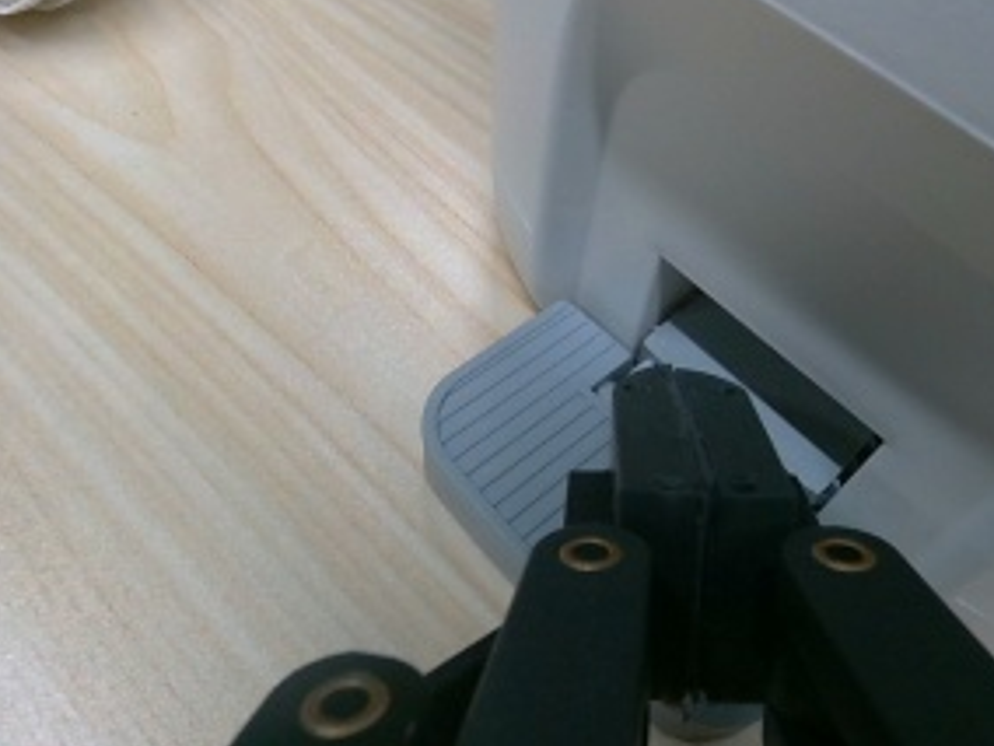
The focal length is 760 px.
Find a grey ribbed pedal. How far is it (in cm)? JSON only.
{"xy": [516, 429], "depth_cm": 11.1}
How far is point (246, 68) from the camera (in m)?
0.17
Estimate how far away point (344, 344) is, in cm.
12.9
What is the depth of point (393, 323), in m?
0.13
